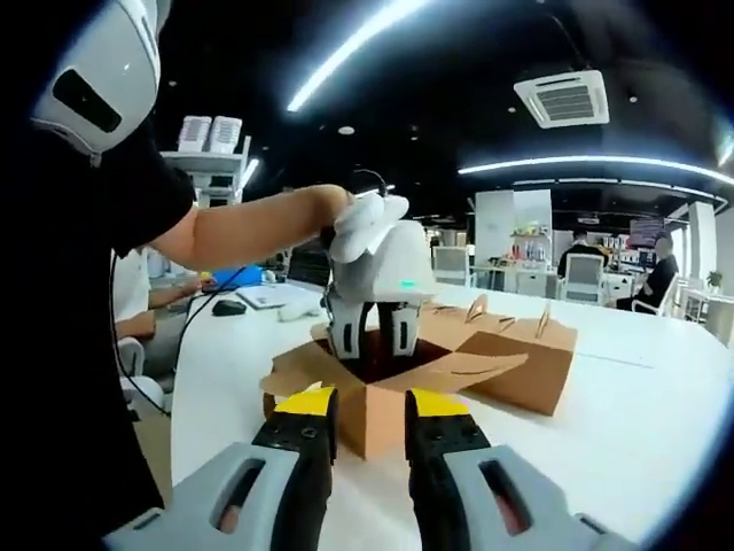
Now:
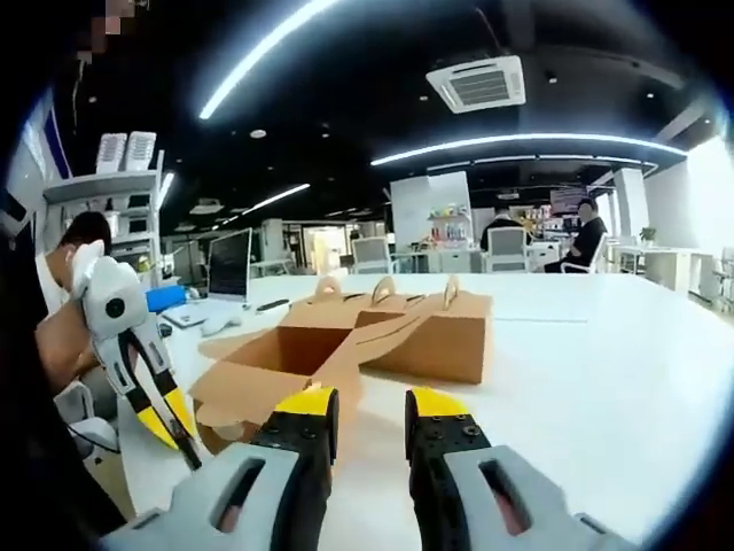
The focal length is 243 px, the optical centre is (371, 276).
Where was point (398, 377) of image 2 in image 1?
[477, 397]
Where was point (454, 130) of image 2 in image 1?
[540, 145]
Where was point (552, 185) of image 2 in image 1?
[631, 213]
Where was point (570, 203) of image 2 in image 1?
[647, 236]
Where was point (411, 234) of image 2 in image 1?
[491, 249]
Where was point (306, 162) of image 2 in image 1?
[394, 163]
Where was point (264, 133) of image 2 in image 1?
[352, 131]
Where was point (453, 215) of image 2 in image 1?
[535, 234]
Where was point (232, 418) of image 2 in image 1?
hidden
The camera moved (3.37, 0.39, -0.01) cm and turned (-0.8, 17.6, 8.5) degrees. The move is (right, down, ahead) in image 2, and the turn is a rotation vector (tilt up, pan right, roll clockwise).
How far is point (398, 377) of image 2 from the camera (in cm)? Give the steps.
Match in image 1: (477, 397)
Lens distortion: too large to triangulate
Depth ≈ 28.2 cm
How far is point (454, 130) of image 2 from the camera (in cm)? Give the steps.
Match in image 1: (540, 145)
Lens distortion: too large to triangulate
Depth ≈ 289.5 cm
